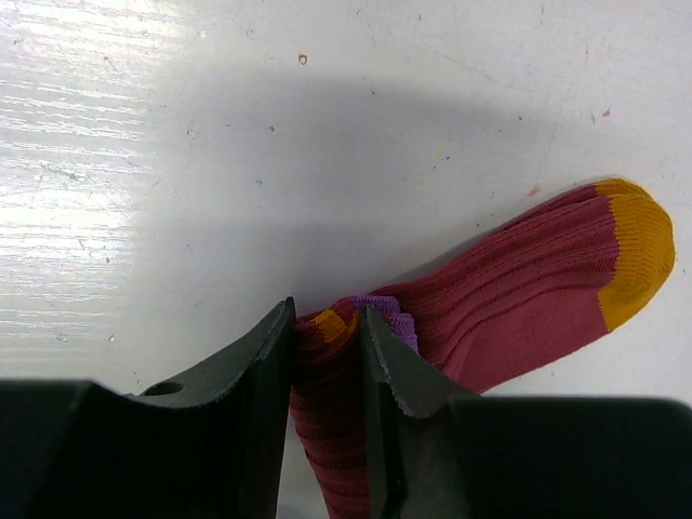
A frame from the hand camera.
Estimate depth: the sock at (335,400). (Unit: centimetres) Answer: Maybe 13.6 centimetres.
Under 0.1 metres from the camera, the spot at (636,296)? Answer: Nope.
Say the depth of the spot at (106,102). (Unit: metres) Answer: 0.118 metres from the camera.
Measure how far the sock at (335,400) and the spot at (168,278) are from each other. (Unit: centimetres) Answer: Approximately 6.9 centimetres.
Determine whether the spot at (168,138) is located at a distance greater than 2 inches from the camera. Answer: Yep.
